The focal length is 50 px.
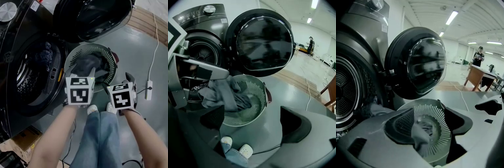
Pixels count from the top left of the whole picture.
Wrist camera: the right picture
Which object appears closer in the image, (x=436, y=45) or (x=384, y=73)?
(x=384, y=73)

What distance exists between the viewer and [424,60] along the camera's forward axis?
221 millimetres

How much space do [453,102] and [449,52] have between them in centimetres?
573.4

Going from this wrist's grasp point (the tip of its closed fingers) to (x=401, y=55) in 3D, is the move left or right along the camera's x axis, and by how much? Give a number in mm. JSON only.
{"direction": "left", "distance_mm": 98}

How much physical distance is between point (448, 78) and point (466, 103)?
1412 mm

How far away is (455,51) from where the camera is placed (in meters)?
3.917

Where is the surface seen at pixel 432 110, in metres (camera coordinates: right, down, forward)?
(0.095, 0.210, 0.361)

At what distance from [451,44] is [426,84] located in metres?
6.191

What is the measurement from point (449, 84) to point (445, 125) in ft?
3.364

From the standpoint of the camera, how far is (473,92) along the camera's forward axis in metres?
0.622

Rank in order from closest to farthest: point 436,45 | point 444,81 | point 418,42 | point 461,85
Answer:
point 418,42
point 436,45
point 461,85
point 444,81

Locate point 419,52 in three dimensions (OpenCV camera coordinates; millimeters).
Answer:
(-7, -129, 189)

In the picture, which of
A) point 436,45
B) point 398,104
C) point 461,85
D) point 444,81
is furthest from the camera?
point 444,81

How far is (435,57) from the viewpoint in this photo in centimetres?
25.8

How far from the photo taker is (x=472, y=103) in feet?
1.496

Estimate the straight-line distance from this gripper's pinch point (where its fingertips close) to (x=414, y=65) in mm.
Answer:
164

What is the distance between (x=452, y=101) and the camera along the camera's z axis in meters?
0.562

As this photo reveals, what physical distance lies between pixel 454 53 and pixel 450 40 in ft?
4.973

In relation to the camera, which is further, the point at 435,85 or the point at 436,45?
the point at 435,85

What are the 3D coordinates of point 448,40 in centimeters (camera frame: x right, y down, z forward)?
(269.3, -456.3, 353.5)

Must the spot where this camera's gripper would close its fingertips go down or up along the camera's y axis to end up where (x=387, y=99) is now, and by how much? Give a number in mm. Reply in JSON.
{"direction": "down", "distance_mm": 28}

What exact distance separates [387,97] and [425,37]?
0.340 m

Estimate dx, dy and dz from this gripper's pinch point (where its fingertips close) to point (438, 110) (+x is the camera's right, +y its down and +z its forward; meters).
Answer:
(0.102, 0.150, 0.220)

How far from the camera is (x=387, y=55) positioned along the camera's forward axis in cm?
15.6

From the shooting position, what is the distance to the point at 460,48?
3599 millimetres

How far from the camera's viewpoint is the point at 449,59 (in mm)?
4502
